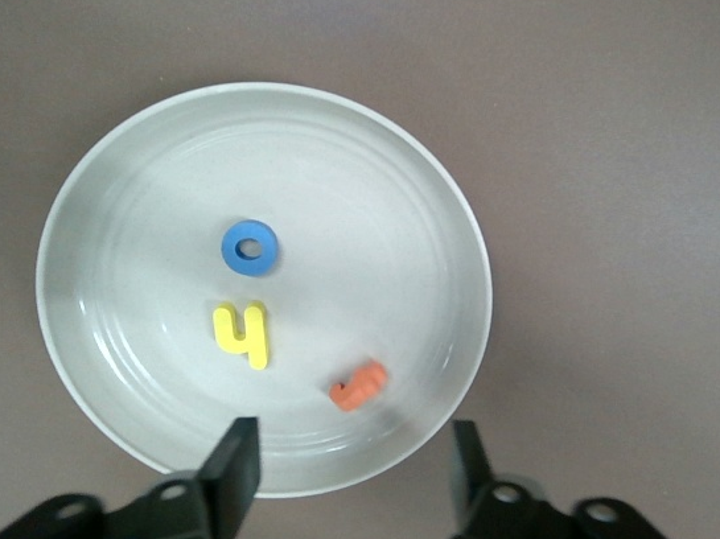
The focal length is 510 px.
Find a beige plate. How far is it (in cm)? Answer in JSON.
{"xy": [124, 179], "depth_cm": 21.7}
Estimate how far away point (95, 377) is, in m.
0.239
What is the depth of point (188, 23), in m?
0.214
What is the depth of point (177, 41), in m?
0.216
